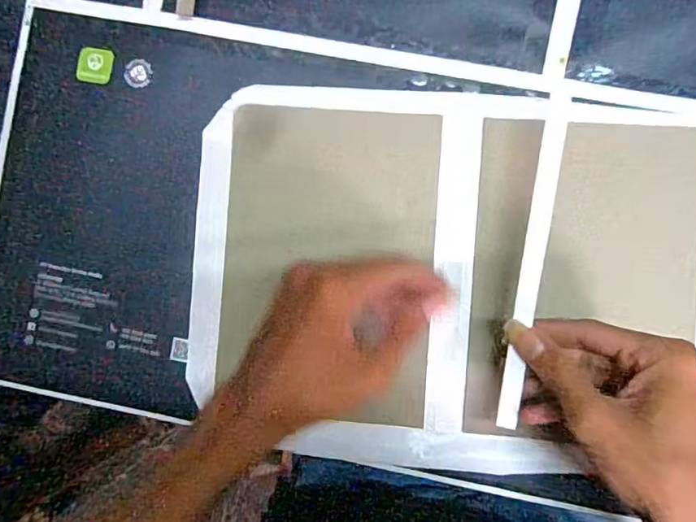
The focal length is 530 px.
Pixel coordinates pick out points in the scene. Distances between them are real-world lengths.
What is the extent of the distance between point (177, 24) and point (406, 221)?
0.689 ft

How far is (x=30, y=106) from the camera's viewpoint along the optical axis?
0.381 metres

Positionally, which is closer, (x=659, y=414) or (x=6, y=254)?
(x=659, y=414)

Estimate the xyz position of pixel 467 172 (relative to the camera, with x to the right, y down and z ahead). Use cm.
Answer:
(8.1, -6.0, 36.0)

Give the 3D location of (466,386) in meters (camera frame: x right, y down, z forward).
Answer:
(0.080, 0.085, 0.356)

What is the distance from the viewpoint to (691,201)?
34.6 cm

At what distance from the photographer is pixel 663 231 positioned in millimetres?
351

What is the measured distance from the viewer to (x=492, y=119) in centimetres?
35.7

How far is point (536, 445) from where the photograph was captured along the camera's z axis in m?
0.340

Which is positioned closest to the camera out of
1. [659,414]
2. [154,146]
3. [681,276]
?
[659,414]

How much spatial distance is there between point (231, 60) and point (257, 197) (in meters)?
0.101

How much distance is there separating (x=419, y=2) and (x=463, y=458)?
309 mm

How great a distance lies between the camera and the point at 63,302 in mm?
378

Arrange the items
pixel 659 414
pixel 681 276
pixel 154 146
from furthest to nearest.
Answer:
pixel 154 146 > pixel 681 276 > pixel 659 414

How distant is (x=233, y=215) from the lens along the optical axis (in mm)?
368

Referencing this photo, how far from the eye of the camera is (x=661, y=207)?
0.352m

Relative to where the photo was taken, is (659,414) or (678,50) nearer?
(659,414)

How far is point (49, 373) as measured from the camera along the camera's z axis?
375mm

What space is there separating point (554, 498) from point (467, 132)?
24.4 cm

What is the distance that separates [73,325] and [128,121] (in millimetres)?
151

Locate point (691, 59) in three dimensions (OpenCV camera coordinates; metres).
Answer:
(0.230, -0.135, 0.352)

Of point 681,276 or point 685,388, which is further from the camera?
point 681,276

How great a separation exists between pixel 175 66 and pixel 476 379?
0.302 metres
